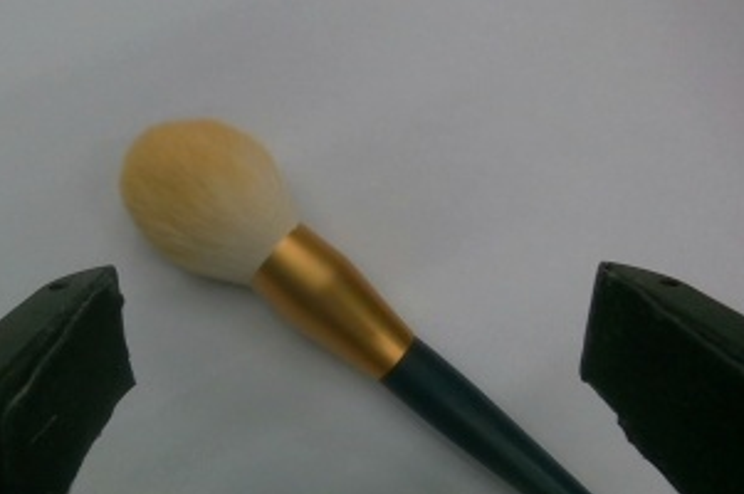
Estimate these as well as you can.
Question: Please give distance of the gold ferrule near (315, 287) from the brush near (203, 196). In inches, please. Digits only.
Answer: 1.5

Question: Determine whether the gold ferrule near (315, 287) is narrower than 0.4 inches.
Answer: no

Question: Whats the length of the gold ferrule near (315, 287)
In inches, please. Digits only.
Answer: 1.8

